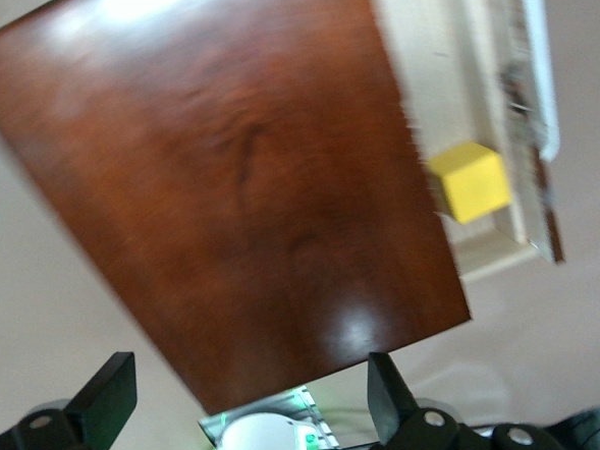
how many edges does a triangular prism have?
A triangular prism has nine edges.
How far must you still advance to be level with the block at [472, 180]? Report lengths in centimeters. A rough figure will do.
For the fingertips to be even with the block at [472, 180], the arm must advance 18cm.
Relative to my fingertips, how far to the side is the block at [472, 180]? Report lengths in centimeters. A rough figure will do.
The sideways correction needed to align the end effector with the block at [472, 180] is 18cm right.
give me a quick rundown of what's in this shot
A wrist camera looks down on a glossy reddish-brown wooden cabinet top with an open drawer holding a yellow block, with dark gripper fingers at the bottom edge.
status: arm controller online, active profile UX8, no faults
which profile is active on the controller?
The active profile is UX8.
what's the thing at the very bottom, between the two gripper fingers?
a rounded white object with green lights
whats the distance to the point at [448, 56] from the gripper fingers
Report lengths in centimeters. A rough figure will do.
The straight-line distance between the gripper tips and the point at [448, 56] is 30cm.
